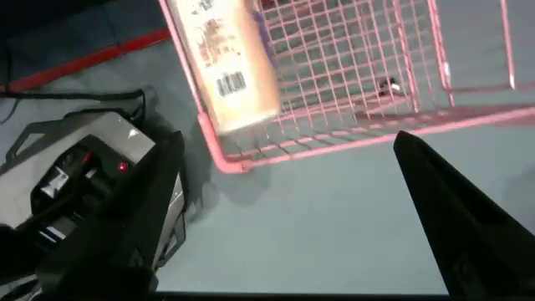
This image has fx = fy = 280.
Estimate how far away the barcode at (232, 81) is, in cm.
28.0
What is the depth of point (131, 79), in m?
0.986
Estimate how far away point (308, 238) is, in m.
1.167
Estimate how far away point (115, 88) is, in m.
0.991
